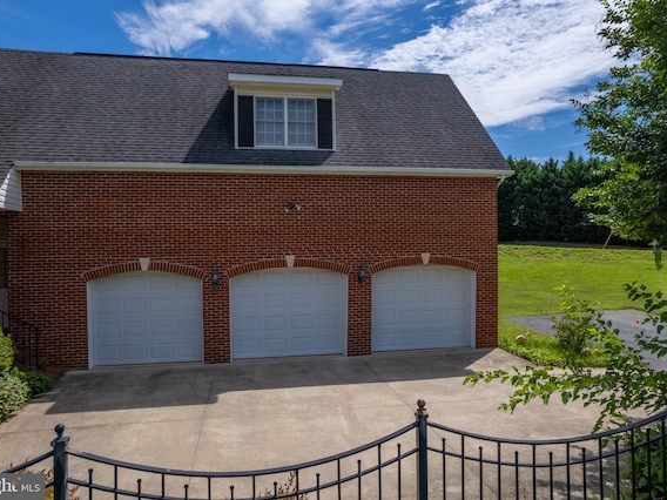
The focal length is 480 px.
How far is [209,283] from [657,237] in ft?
28.8

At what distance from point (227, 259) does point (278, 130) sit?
352 cm

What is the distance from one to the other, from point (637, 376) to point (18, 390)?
9.18m

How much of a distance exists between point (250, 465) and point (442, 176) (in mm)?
8582

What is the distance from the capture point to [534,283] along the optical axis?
26021 mm

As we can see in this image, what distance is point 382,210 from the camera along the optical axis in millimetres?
12001

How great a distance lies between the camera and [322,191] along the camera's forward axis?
1173cm

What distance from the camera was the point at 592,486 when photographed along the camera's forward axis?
5.46 m

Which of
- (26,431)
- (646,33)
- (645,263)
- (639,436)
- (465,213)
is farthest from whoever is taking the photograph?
(645,263)

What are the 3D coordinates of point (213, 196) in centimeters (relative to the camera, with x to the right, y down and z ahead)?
(-280, -125, 1125)

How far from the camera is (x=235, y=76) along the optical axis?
11467mm

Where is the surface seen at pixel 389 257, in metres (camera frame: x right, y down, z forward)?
(1.40, 0.19, 12.07)

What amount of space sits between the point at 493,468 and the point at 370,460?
153 centimetres

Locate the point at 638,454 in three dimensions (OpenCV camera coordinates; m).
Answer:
(2.93, 1.97, 4.59)

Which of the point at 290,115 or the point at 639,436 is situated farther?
the point at 290,115

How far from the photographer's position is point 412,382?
9.65 meters

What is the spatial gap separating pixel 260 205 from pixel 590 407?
25.9 ft

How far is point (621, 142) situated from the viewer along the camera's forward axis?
251 inches

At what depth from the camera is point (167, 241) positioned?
11.1 meters

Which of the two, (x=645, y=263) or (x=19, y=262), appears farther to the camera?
(x=645, y=263)

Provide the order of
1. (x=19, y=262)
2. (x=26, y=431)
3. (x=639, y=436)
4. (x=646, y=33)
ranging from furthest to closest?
(x=19, y=262)
(x=26, y=431)
(x=646, y=33)
(x=639, y=436)

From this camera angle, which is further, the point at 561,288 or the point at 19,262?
the point at 19,262

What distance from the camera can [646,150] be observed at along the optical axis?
607 centimetres
